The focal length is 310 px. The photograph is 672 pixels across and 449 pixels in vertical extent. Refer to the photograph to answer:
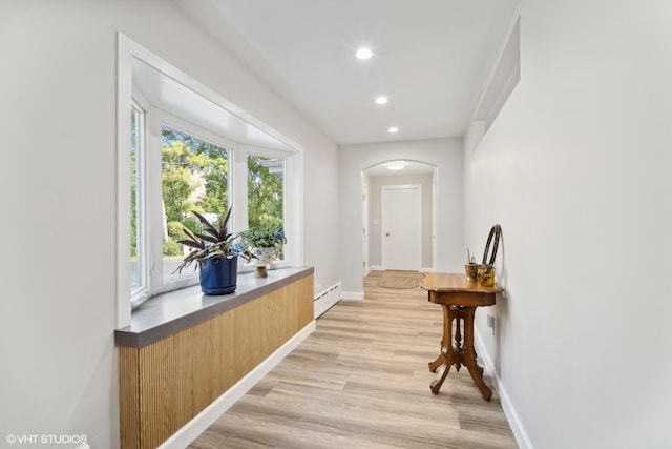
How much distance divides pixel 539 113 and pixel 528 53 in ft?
1.33

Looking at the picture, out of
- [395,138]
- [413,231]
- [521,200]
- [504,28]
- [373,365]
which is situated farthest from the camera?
[413,231]

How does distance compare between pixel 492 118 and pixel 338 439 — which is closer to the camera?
pixel 338 439

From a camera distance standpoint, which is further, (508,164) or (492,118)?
(492,118)

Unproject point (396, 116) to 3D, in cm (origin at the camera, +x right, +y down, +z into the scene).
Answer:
(70, -126, 366)

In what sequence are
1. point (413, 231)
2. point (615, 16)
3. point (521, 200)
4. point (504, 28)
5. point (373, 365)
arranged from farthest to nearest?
1. point (413, 231)
2. point (373, 365)
3. point (504, 28)
4. point (521, 200)
5. point (615, 16)

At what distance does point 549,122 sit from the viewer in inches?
51.4

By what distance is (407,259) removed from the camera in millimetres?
7957

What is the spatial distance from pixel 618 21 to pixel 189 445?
2506 mm

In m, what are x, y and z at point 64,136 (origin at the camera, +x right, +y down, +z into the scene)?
(-1.06, -0.34, 1.22)

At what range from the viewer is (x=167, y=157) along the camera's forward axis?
2.38m

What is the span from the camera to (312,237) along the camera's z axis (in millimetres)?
3949

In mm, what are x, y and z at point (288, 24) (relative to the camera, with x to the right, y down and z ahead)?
(-302, -1263, 1990)

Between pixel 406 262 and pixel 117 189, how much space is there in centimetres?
721

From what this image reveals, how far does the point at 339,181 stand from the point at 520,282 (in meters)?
3.59

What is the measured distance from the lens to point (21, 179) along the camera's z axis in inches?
43.2

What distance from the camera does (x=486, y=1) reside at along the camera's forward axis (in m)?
1.79

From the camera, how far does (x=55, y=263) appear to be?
1194 mm

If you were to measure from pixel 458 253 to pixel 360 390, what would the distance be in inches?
113

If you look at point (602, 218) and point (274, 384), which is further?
point (274, 384)

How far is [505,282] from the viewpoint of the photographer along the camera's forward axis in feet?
6.78

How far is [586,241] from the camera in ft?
3.36

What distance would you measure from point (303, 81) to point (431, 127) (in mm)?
2000
